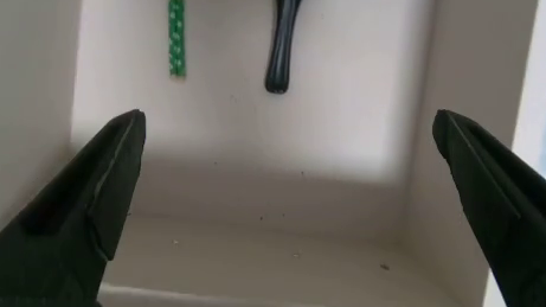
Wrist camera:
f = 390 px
**What depth does the camera see the spot at pixel (44,133) at?
1) 30.8 cm
2) 64.7 cm**
1

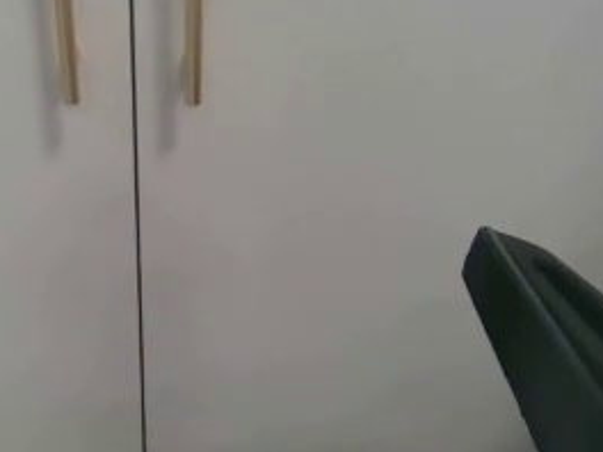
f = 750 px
**What depth does the camera see the double cabinet doors near (142,170) at?
1) 113.2 cm
2) 54.1 cm**
2

